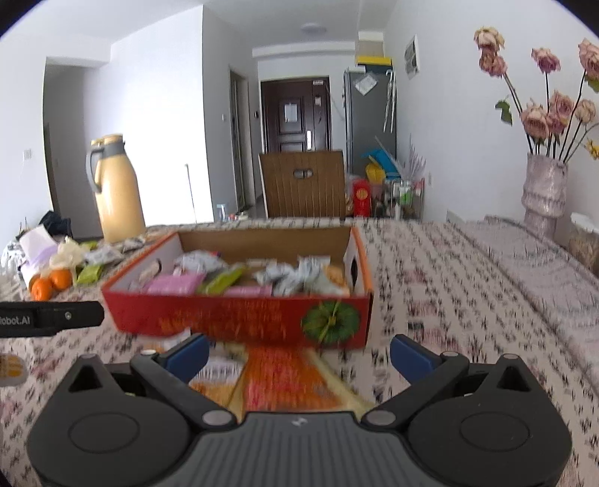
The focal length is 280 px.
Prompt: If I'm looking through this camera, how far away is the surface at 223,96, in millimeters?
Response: approximately 2793 mm

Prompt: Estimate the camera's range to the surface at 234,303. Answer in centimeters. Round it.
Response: approximately 27 cm

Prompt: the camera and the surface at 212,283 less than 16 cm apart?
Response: no

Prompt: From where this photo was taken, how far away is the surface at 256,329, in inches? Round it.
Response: approximately 11 in

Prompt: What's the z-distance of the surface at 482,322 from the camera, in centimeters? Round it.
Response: approximately 31 cm

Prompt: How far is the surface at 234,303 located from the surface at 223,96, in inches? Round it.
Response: approximately 135 in

